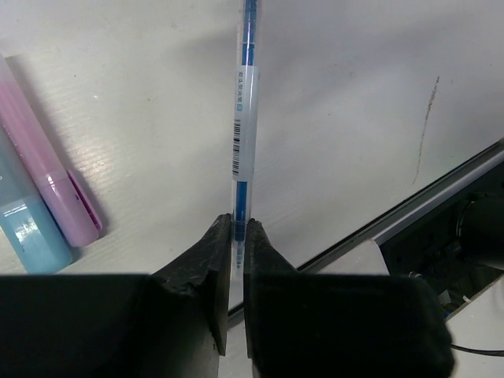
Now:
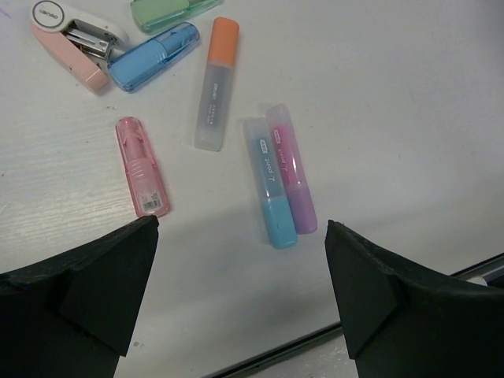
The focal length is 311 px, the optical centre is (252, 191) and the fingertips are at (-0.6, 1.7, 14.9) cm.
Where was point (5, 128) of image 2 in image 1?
out of view
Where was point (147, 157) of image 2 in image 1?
out of view
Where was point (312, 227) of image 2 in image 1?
[88, 236]
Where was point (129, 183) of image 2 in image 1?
out of view
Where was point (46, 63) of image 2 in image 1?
out of view
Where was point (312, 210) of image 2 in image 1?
[82, 209]
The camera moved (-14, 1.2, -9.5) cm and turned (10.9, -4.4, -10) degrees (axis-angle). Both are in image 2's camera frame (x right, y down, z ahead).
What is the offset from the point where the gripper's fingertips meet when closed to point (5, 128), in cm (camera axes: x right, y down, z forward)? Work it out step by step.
In image 1: out of view, so can't triangulate
Estimated depth: about 23.5 cm
Right of the camera: about -19.0 cm
Down from the camera: about -4.9 cm
From the fingertips = (right, down, depth) - fingertips = (-19.0, -4.9, 23.5) - (-0.6, 1.7, 14.9) = (-18.4, -6.6, 8.6) cm
Between the fingers? no
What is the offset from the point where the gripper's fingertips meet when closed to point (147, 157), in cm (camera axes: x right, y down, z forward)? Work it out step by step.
In image 1: out of view, so can't triangulate
Estimated depth: about 25.1 cm
Right of the camera = (x - centre x) * depth / focal length = (147 - 252) * 25.1 / 311 = -8.5 cm
Down from the camera = (y - centre y) * depth / focal length = (157 - 191) * 25.1 / 311 = -2.7 cm
From the fingertips = (right, down, depth) - fingertips = (-8.5, -2.7, 25.1) - (-0.6, 1.7, 14.9) = (-7.9, -4.4, 10.2) cm
Between the fingers? no
